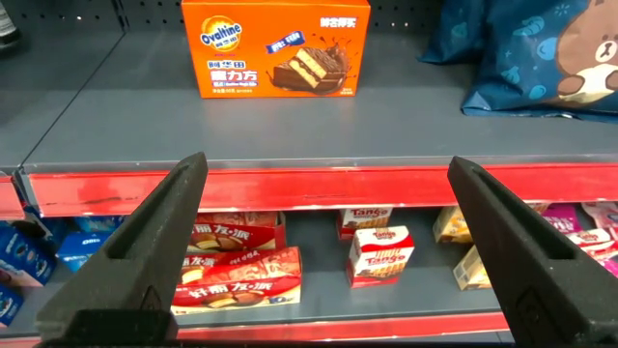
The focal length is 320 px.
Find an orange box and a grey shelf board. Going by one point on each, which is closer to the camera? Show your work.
Orange box: at (275, 47), depth ≈ 30.1 cm
Grey shelf board: at (426, 294), depth ≈ 61.6 cm
Comparison: 30.1 < 61.6
Answer: orange box
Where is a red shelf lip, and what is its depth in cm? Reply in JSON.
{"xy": [284, 188], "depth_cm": 28.5}
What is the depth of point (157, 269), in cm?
8.0
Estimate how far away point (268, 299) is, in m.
0.553
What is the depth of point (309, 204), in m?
0.295
